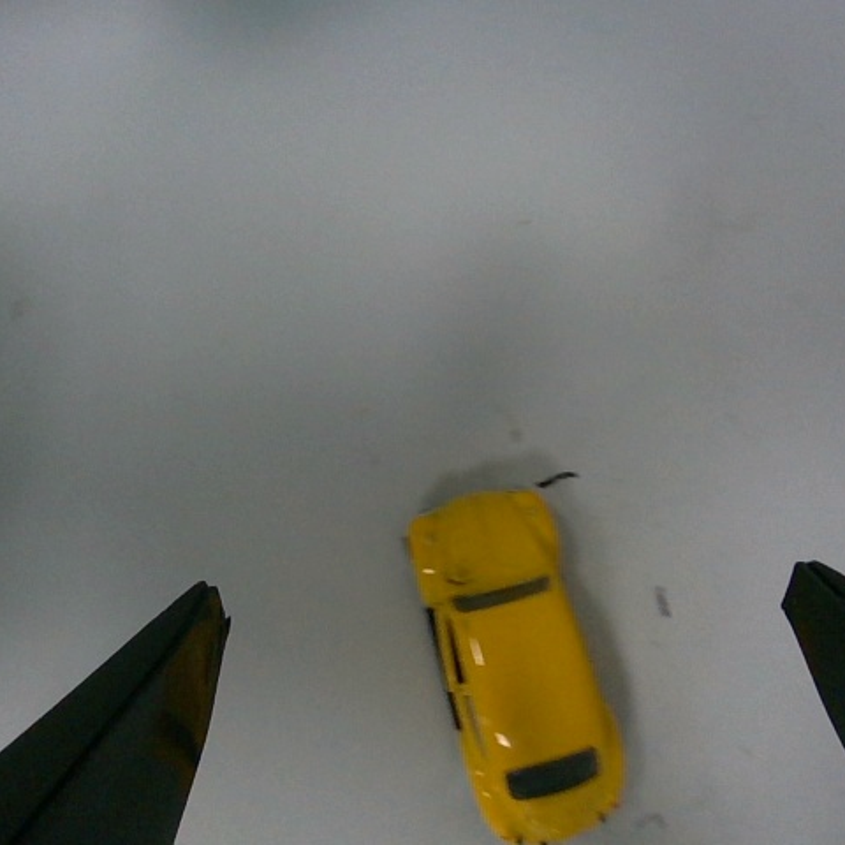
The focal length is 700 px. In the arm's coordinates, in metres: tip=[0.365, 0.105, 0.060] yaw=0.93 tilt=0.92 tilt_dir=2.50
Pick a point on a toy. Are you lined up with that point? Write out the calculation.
Toy: pixel (511, 661)
Where the gripper would land if lowered vertically: (442, 656)
Offset right in the image ≈ 0.018 m
Offset up in the image ≈ -0.001 m
Image right, in the arm's axes = (cos(yaw), sin(yaw)) = (cos(0.93), sin(0.93)) = (0.598, 0.802)
Image up, in the arm's axes = (-sin(yaw), cos(yaw)) = (-0.802, 0.598)
Move = offset right × image right + offset up × image up = 0.018 × (0.598, 0.802) + (-0.001) × (-0.802, 0.598) = (0.012, 0.014) m
Target = tip + move = (0.365, 0.105) + (0.012, 0.014) = (0.377, 0.119) m
Distance to move = √(0.012² + 0.014²) = 0.018 m
Lined up (within 0.02 m)? 0.018 < 0.02, so yes
